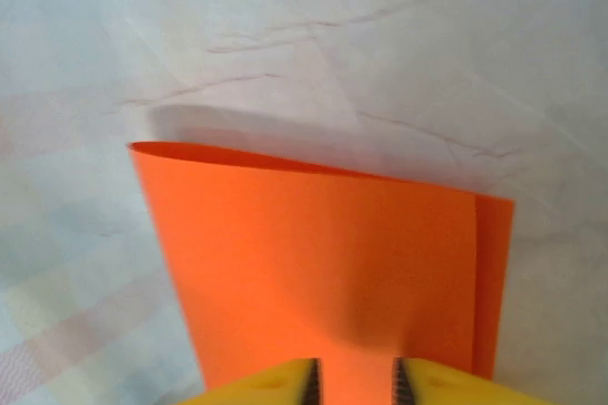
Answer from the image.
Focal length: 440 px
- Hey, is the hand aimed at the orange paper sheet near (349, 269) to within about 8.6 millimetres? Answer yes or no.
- No
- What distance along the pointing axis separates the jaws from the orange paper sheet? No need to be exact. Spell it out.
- Eleven millimetres
